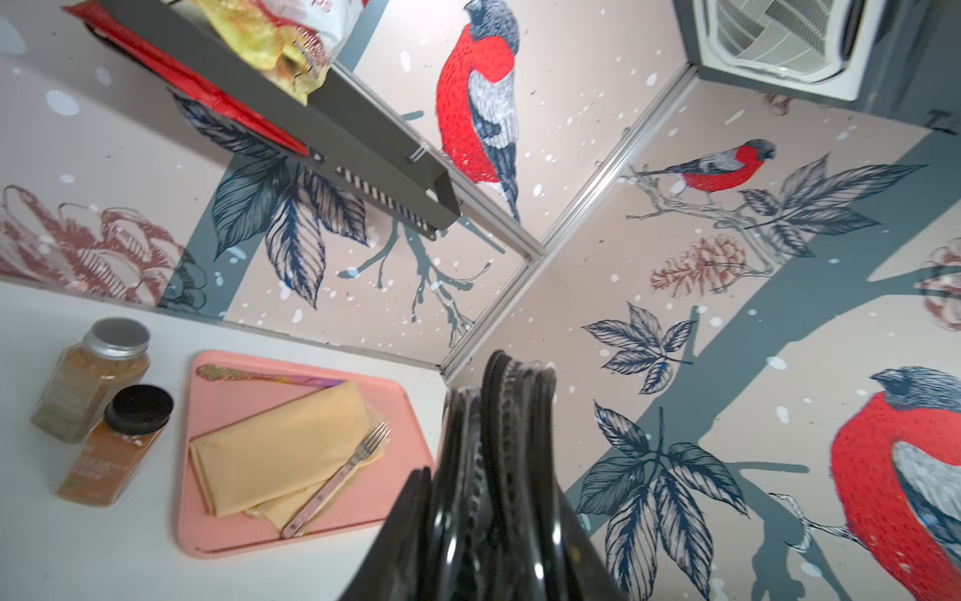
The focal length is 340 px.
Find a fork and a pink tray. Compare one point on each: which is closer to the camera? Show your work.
Fork: pixel (375, 439), depth ≈ 57.1 cm
Pink tray: pixel (225, 403), depth ≈ 45.8 cm
Comparison: 45.8 < 57.1
Closer: pink tray
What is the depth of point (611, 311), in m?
0.760
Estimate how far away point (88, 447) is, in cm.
28.2
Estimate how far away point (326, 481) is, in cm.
46.8
